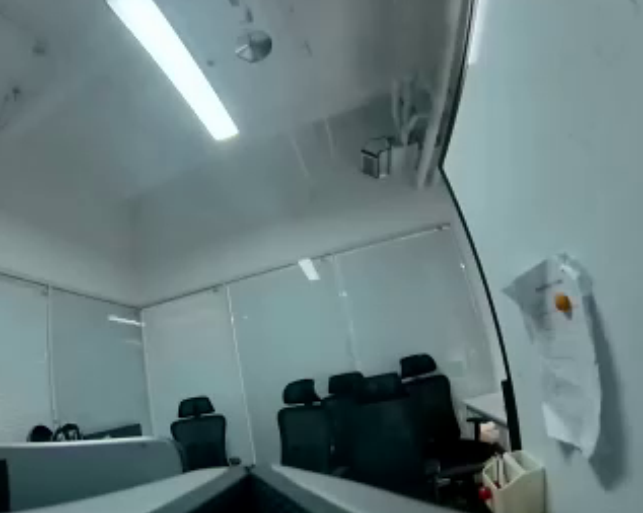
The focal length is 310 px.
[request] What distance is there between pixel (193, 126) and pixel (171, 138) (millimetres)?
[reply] 244
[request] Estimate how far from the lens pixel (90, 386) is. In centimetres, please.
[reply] 205.0
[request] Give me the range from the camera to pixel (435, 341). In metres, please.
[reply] 2.661
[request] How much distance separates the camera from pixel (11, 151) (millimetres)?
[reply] 1896
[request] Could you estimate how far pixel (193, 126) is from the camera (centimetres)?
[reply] 262.0
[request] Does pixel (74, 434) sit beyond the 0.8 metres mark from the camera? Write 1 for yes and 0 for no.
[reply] 1
